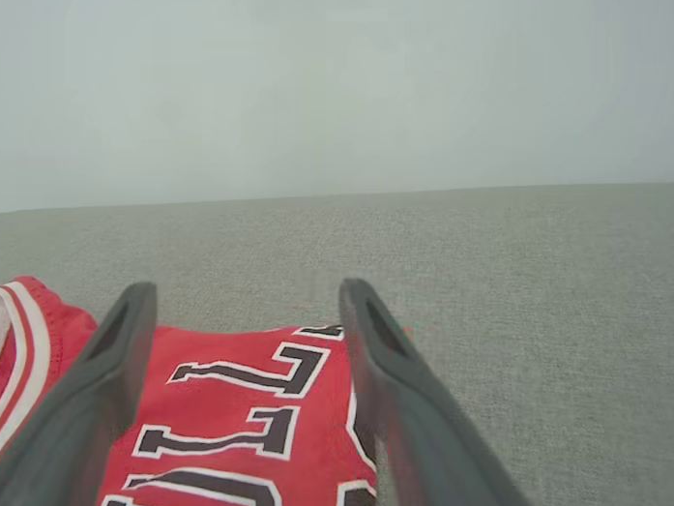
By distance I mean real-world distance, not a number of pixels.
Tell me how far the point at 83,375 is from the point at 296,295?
207 mm

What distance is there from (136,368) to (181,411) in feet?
0.341

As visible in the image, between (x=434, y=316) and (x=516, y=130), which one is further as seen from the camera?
(x=516, y=130)

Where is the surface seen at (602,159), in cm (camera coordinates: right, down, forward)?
(26.1, -9.2, 51.6)

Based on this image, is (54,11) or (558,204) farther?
(54,11)

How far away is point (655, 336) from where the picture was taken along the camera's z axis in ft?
0.739

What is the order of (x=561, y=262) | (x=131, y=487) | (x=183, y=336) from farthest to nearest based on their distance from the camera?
(x=561, y=262) → (x=183, y=336) → (x=131, y=487)

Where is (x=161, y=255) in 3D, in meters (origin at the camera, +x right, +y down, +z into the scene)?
(-0.134, 0.001, 0.348)

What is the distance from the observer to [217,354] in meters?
0.199

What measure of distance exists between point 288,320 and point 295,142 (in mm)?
356

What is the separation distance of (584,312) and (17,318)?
28.2cm

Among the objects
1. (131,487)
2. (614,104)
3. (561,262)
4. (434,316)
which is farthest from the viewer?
(614,104)

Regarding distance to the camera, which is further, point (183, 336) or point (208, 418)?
point (183, 336)

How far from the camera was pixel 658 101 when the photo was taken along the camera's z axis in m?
0.482

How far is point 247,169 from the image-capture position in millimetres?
603

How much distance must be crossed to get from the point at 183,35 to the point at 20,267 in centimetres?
32.7

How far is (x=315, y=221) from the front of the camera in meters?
0.378

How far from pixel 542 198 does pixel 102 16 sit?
0.523 metres

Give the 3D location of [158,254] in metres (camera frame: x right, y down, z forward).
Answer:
(-0.138, 0.001, 0.351)

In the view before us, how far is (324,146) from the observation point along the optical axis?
569mm

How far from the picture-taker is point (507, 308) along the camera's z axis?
25.1 centimetres

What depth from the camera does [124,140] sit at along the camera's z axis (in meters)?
0.619

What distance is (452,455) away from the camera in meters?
0.069
